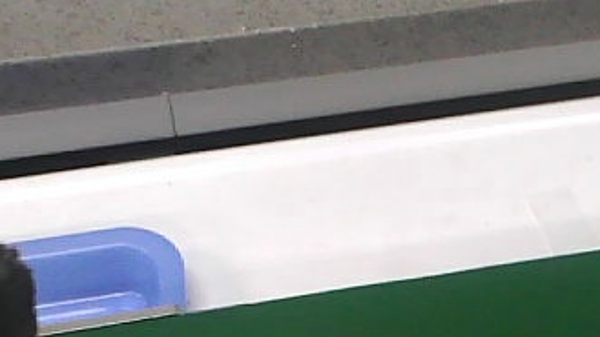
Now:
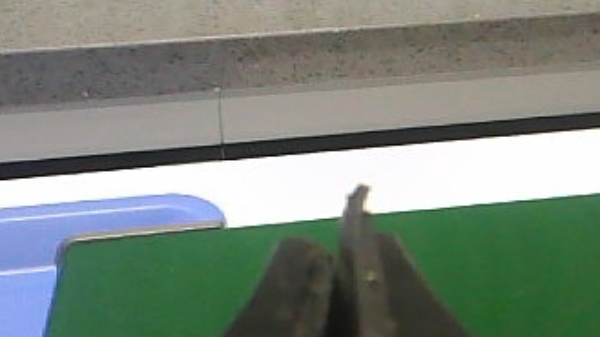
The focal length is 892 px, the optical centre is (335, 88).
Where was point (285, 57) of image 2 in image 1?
[238, 59]
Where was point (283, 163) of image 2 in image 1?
[241, 158]
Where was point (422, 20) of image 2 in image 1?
[387, 12]
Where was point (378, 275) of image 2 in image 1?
on the gripper
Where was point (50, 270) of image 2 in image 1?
hidden
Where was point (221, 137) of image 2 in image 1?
[175, 131]
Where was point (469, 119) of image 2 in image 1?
[437, 100]
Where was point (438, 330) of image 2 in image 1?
on the gripper
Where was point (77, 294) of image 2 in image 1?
out of view
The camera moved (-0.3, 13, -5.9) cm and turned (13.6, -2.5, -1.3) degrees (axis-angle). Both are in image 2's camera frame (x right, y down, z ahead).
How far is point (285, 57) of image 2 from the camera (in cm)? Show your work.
In image 1: (238, 59)
Lens distortion: small
Corrected for the turn = (238, 59) rotated by (-13.6, 2.5, 1.3) degrees = (274, 271)
Parallax in y = 271 - 57 = 214 px
Pixels from centre = 271 - 88 = 183 px
Depth = (focal length * move down - pixels from centre * move ahead) / parallax = (892 * 13 - 183 * (-5.9)) / 214 = (11596 - (-1079.7)) / 214 = 12675.7 / 214 = 59.2 cm
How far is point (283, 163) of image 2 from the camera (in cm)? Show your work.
In image 1: (241, 158)
Lens distortion: small
Corrected for the turn = (241, 158) rotated by (-13.6, 2.5, 1.3) degrees = (273, 377)
Parallax in y = 377 - 163 = 214 px
Pixels from centre = 377 - 88 = 289 px
Depth = (focal length * move down - pixels from centre * move ahead) / parallax = (892 * 13 - 289 * (-5.9)) / 214 = (11596 - (-1705.1)) / 214 = 13301.1 / 214 = 62.2 cm
